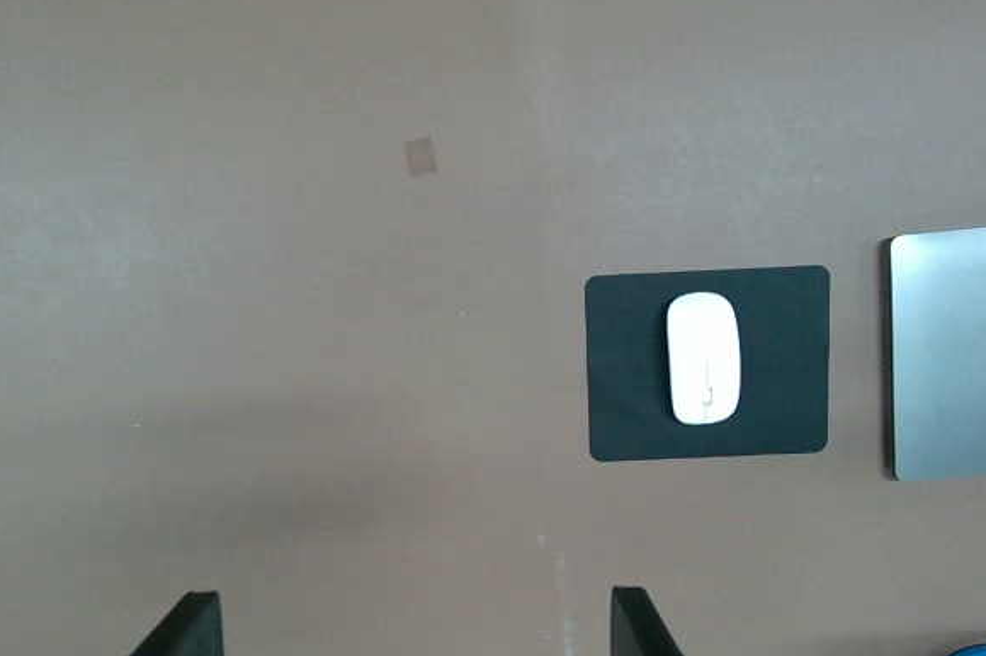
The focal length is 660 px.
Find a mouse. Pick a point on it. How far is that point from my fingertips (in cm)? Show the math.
Where the fingertips would meet: pixel (419, 601), depth ≈ 16.4 cm
Mouse: pixel (702, 327), depth ≈ 54.7 cm
Forward = object depth - fingertip depth = 54.7 - 16.4 = 38.3 cm
Right of the fingertips ≈ 21.2 cm
Down from the fingertips ≈ -8.3 cm
Straight-line distance = sqrt(forward^2 + right^2 + down^2) = sqrt(38.3^2 + 21.2^2 + (-8.3)^2) = 44.6 cm
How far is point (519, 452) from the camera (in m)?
0.58
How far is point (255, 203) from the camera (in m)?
0.56
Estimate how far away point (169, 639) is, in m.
0.13
